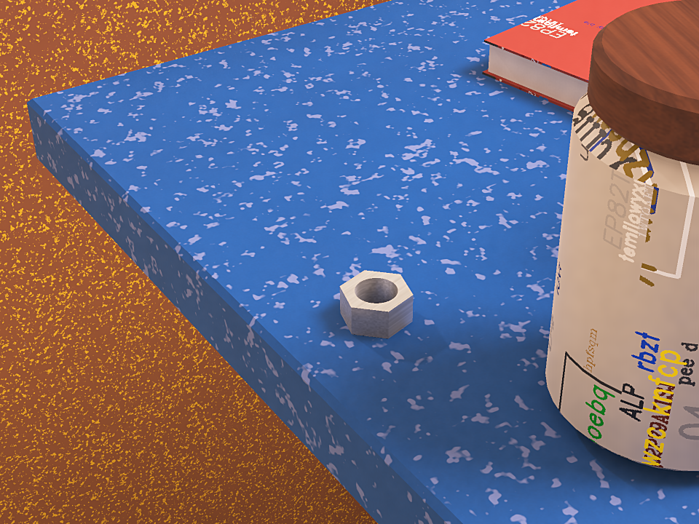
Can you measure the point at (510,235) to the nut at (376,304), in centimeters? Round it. 7 cm
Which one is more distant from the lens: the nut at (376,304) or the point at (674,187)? The nut at (376,304)
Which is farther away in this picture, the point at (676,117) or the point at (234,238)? The point at (234,238)
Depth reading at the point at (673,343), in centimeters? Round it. 27 cm
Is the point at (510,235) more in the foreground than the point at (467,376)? No
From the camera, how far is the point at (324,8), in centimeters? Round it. 91 cm
